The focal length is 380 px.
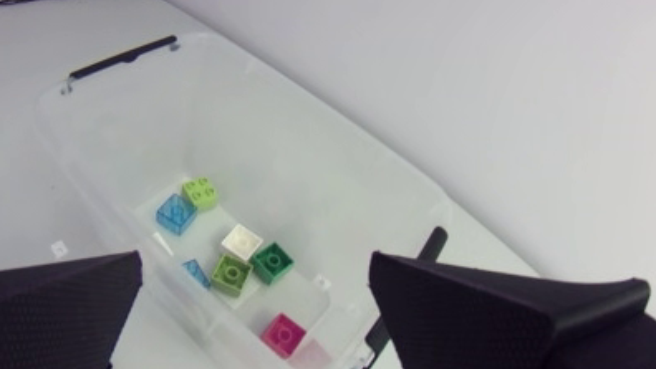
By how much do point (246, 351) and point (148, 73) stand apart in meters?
0.25

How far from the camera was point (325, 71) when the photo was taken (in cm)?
61.0

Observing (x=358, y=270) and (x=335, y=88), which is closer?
(x=358, y=270)

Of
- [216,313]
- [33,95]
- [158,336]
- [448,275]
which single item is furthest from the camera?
[33,95]

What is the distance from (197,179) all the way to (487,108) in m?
0.39

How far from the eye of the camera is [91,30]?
56.6 centimetres

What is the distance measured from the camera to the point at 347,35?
21.78 inches

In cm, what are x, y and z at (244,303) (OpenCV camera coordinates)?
(-7.9, 11.9, 35.4)

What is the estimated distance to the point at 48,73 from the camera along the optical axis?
18.08 inches

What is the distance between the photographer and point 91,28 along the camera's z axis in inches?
22.40

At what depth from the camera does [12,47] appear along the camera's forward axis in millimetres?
469

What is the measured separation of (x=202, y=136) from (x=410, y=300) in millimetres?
343

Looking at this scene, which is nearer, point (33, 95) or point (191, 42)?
point (191, 42)

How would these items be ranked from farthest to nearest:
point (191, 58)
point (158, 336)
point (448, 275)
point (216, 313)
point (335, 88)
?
point (335, 88) → point (191, 58) → point (158, 336) → point (216, 313) → point (448, 275)

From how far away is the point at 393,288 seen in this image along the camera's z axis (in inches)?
3.71

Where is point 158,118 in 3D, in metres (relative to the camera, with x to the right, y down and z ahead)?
(-0.164, -0.064, 0.336)

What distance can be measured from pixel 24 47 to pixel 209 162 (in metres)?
0.47

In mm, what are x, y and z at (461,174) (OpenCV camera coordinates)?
(208, -13, 560)

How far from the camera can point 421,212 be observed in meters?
0.29

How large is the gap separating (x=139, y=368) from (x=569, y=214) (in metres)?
0.57

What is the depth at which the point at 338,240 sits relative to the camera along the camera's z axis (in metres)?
0.35

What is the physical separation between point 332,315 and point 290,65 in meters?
0.44

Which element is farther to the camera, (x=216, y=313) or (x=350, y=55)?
(x=350, y=55)
